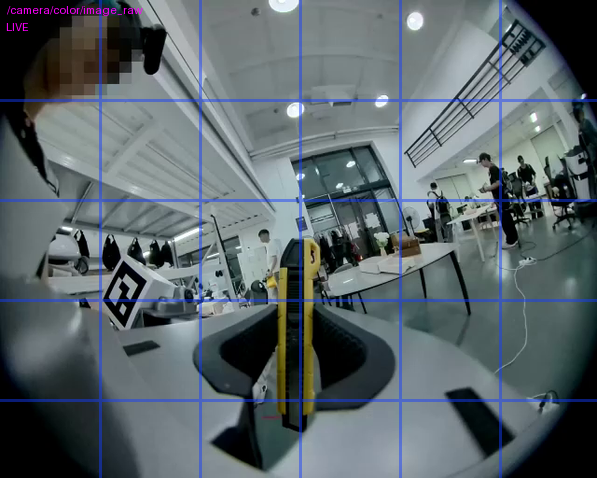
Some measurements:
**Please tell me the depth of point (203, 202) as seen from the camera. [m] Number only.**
2.54

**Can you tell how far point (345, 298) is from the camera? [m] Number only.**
0.93

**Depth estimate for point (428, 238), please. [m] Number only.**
3.57

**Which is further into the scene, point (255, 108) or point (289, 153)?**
point (289, 153)

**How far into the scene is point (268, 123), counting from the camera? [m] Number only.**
4.10

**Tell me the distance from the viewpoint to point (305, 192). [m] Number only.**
4.80

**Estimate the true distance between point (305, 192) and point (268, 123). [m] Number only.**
2.84

